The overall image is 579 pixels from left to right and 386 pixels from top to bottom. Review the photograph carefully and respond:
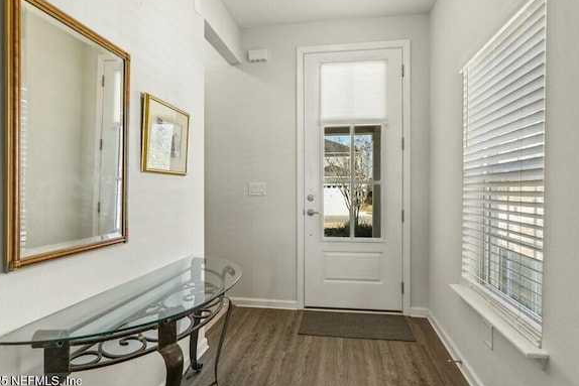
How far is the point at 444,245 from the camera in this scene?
2.52 meters

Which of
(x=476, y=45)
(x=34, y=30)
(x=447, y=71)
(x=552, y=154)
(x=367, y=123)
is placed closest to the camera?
(x=34, y=30)

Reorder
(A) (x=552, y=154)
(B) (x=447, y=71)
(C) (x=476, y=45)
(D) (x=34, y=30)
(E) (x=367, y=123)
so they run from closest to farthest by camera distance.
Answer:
(D) (x=34, y=30), (A) (x=552, y=154), (C) (x=476, y=45), (B) (x=447, y=71), (E) (x=367, y=123)

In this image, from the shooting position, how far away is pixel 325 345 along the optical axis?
2.45 meters

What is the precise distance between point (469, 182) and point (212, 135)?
2.30m

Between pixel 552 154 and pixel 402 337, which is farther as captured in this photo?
pixel 402 337

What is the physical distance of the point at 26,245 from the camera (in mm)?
1033

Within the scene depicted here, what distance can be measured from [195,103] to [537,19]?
1.85m

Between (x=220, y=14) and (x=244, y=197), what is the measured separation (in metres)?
1.60

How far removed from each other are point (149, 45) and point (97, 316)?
4.20 ft

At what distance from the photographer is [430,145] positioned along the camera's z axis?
293 cm

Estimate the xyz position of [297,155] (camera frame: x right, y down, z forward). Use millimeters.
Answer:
(72, -351, 3131)

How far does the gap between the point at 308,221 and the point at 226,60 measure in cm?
173

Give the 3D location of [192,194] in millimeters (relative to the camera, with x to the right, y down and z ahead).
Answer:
(-634, 5, 2192)

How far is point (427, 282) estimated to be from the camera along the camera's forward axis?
299cm

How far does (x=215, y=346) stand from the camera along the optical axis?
96.7 inches

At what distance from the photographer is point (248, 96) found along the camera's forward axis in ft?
10.5

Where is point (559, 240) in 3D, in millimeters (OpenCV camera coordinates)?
(946, 165, 1173)

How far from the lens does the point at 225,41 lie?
2.80 m

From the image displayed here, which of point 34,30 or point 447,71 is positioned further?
point 447,71

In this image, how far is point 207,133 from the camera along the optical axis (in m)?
3.29

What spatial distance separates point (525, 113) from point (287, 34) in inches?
90.8

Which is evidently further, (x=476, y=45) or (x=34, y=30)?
(x=476, y=45)
